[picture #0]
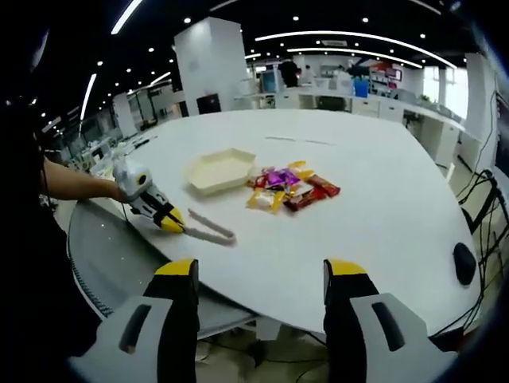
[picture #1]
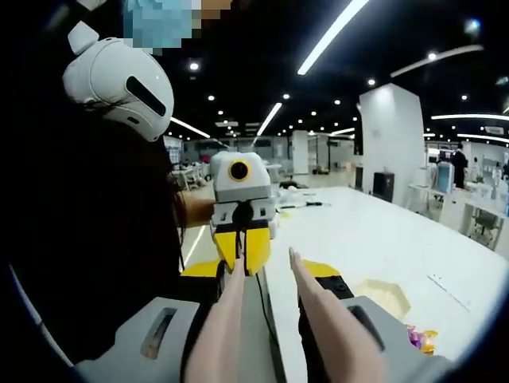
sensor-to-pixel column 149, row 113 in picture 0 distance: 477.9 centimetres.
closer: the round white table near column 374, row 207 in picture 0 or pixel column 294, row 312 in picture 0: Pixel column 294, row 312 in picture 0.
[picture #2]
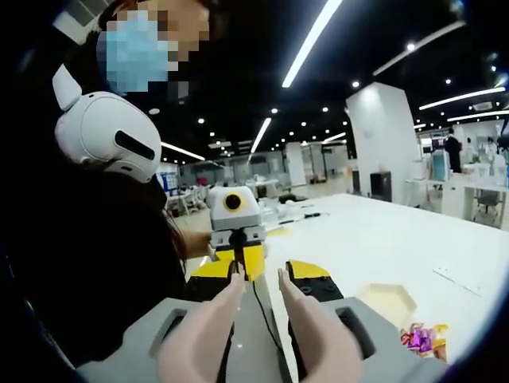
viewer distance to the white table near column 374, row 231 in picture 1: 73.3 centimetres.
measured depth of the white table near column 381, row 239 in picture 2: 64.8 centimetres.
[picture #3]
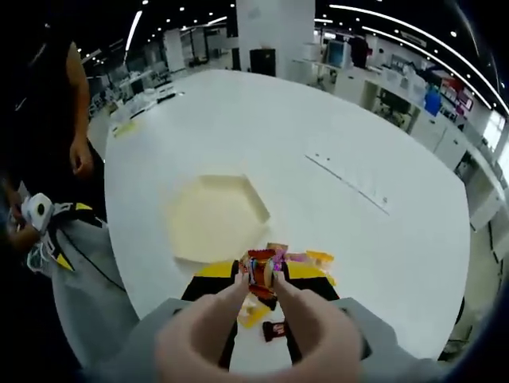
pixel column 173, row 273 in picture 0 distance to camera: 8.1 centimetres.
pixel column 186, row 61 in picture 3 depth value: 452.1 centimetres.
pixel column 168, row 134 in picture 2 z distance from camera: 437.0 centimetres.
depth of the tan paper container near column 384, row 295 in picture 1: 31.6 centimetres.
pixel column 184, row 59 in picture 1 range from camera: 204.2 centimetres.
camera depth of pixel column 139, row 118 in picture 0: 466.2 centimetres.
